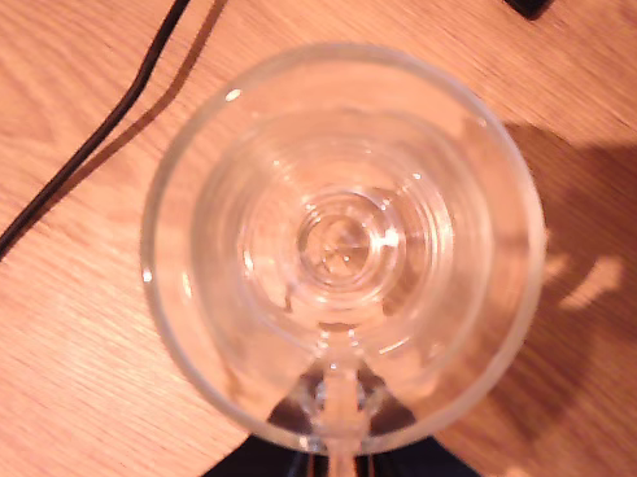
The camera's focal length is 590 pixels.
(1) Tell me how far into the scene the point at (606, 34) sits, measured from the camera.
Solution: 210 mm
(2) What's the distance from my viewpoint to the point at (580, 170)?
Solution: 208 mm
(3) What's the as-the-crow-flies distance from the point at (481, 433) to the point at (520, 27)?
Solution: 145 mm
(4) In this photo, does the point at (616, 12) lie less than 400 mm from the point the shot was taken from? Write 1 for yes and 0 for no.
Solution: 1
